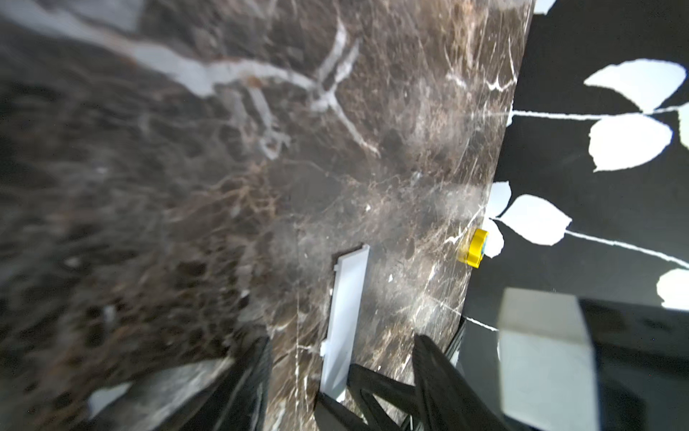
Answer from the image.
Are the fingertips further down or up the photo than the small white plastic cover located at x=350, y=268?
down
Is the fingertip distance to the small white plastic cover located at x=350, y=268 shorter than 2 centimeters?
no
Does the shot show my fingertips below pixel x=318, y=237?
yes
